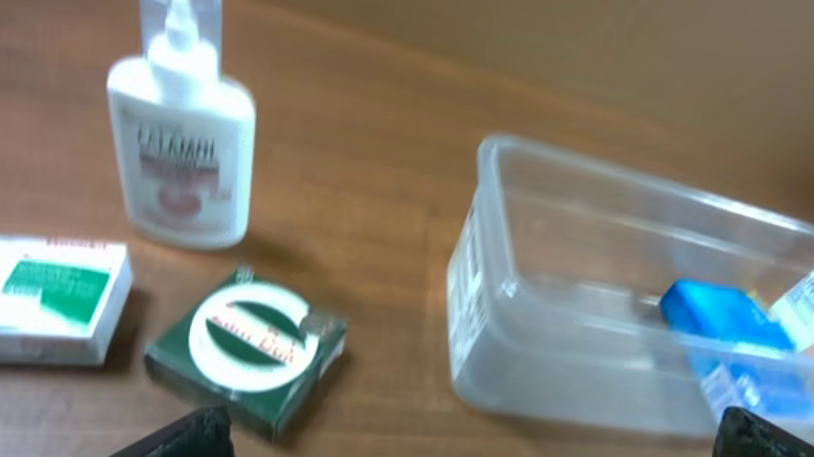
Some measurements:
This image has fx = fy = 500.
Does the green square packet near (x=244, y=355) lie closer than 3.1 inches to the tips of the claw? No
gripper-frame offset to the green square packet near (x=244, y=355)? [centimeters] The gripper should go 10.3 centimeters left, 6.7 centimeters down and 11.0 centimeters forward.
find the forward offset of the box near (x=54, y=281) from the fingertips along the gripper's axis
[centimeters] Around 11.4 centimeters to go.
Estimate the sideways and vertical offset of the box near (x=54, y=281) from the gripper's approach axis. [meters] The alignment correction needed for the box near (x=54, y=281) in the gripper's frame is 0.180 meters left and 0.032 meters down.
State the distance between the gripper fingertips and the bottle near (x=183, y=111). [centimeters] It measures 20.8 centimeters.
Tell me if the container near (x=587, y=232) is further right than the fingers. Yes
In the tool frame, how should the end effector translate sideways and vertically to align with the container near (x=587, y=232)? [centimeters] The sideways and vertical offset from the gripper's axis to the container near (x=587, y=232) is 7.7 centimeters right and 6.7 centimeters down.
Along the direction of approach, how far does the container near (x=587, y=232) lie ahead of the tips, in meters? Close to 0.248 meters.
